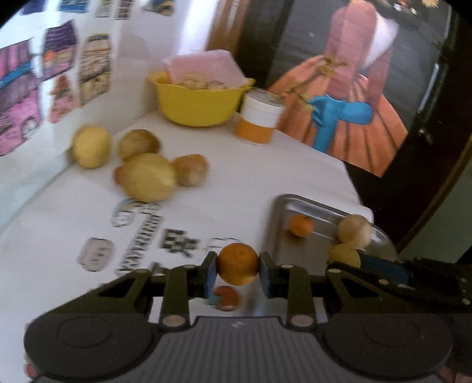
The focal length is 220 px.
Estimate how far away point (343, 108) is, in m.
0.659
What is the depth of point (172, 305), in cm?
6.8
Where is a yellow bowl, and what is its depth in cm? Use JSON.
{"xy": [187, 107], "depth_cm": 36.2}
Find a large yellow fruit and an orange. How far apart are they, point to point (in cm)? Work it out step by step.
Large yellow fruit: at (146, 176), depth ≈ 21.4 cm
Orange: at (238, 261), depth ≈ 13.7 cm
Gap across the image ≈ 11.5 cm
Depth gap = 21.4 - 13.7 = 7.7 cm
Straight-line distance = √(gap across the image² + depth gap²) = √(11.5² + 7.7²) = 13.8 cm
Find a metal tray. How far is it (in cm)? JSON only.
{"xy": [309, 253], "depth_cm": 24.7}
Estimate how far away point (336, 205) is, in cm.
34.3
